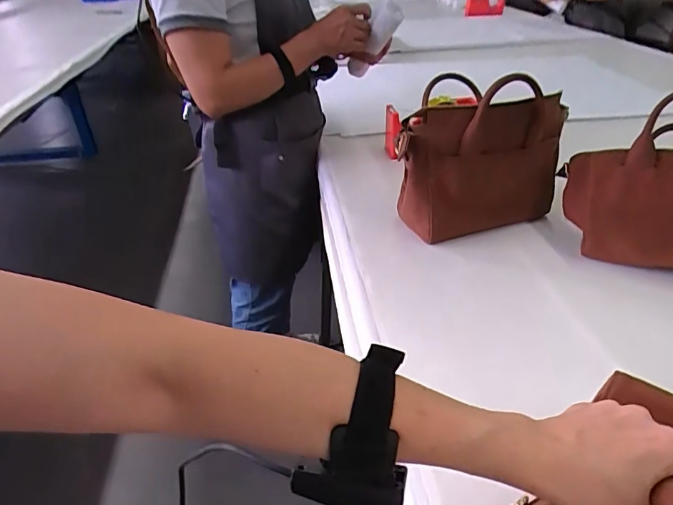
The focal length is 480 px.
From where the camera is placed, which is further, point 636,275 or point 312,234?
point 312,234

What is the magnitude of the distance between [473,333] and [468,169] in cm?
27.2

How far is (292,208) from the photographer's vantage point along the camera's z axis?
1.13 meters

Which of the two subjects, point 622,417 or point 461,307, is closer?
point 622,417

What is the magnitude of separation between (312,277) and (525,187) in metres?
0.80

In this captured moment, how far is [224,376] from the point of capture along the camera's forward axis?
0.25 m

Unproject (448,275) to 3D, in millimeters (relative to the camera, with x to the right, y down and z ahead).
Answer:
(190, 38, 799)

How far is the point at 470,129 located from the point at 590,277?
29.1 centimetres

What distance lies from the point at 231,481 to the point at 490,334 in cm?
88.0

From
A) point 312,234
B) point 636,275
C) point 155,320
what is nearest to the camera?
point 155,320

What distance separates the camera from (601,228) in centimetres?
69.8

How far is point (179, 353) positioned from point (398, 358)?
12.5 centimetres

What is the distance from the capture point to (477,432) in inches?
10.11

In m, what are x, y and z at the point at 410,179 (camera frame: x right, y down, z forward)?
(0.120, -0.117, 0.765)

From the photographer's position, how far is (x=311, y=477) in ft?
0.96

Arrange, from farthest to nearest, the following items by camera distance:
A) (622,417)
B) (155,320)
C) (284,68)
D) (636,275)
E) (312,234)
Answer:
(312,234) > (284,68) > (636,275) > (622,417) > (155,320)

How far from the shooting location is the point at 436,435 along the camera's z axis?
0.26 meters

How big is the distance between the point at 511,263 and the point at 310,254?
725 mm

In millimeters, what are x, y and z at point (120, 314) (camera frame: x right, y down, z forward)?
(-109, 31, 245)

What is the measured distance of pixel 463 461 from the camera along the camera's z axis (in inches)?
10.27

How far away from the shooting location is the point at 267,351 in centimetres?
26.3

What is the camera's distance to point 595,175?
0.70 meters

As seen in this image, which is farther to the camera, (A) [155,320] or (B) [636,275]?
(B) [636,275]
